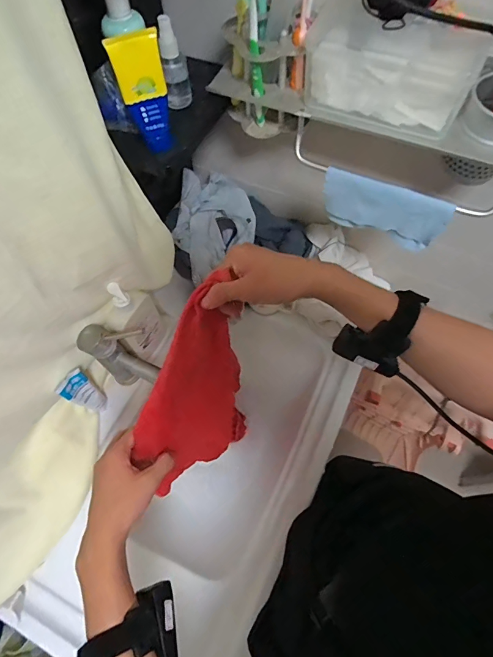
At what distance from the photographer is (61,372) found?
22.96 inches

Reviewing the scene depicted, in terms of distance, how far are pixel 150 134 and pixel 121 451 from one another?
37.5cm

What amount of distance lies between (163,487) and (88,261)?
0.340 metres

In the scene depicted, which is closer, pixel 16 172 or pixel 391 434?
pixel 16 172

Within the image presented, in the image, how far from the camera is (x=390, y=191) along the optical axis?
468mm

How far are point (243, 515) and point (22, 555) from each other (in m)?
0.365

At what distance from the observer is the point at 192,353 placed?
0.405 meters

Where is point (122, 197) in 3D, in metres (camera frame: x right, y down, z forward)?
(-0.166, -0.176, 0.507)

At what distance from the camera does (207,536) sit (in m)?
0.682

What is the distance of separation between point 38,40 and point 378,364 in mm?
432

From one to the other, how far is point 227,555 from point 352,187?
2.056ft

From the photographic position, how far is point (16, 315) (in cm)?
44.4

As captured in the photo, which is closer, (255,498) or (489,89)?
(489,89)

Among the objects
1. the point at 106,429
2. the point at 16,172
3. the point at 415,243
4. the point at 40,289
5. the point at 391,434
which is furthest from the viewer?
the point at 391,434

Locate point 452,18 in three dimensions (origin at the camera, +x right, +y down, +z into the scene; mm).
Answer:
(199, -299, 365)

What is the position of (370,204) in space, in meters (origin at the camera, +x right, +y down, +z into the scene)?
(0.163, -0.163, 0.496)

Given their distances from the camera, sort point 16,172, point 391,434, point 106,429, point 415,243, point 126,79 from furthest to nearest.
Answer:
point 391,434 > point 106,429 > point 415,243 > point 126,79 > point 16,172

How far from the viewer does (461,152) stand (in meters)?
0.409

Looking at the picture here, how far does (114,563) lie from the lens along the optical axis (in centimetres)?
35.6

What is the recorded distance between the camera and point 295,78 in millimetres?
463

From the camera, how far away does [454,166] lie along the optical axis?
1.497ft

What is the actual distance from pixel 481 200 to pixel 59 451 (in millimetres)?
771

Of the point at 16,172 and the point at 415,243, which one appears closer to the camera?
the point at 16,172
